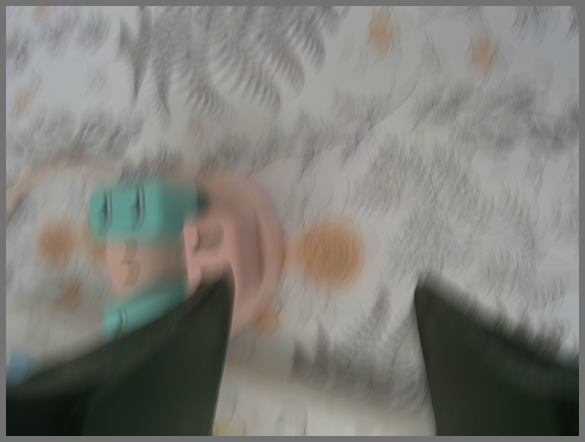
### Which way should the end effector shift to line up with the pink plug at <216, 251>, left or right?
left

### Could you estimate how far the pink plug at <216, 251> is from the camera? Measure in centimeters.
21.1

